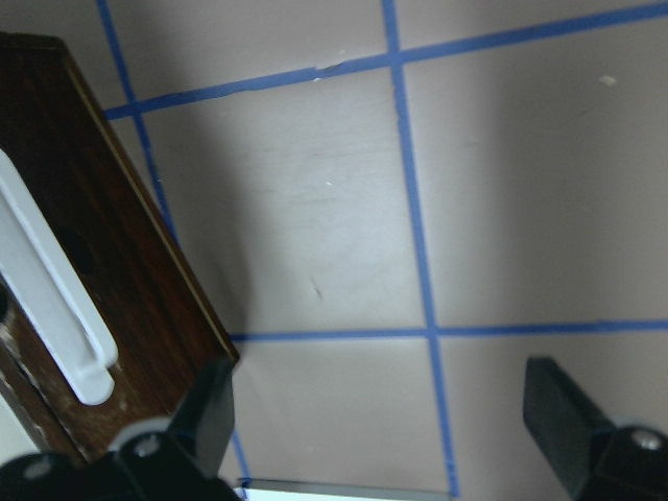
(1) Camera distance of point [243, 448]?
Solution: Approximately 21.9in
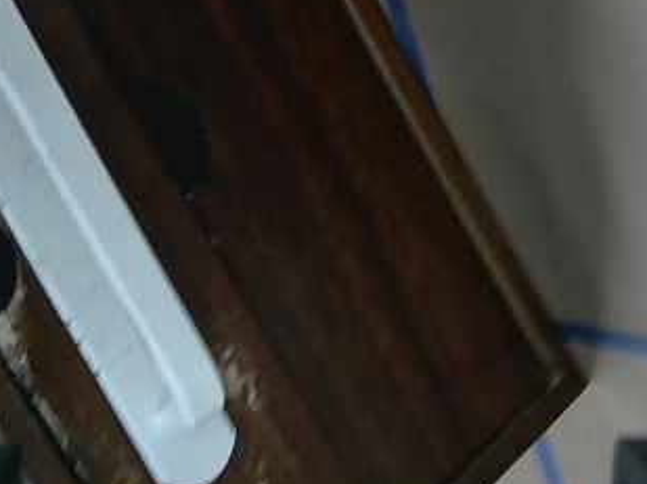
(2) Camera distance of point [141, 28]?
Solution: Approximately 12.5in
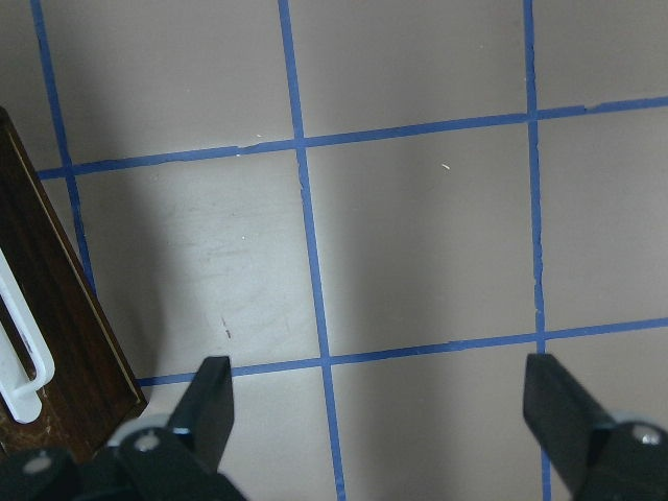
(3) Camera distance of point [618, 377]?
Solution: Approximately 21.4in
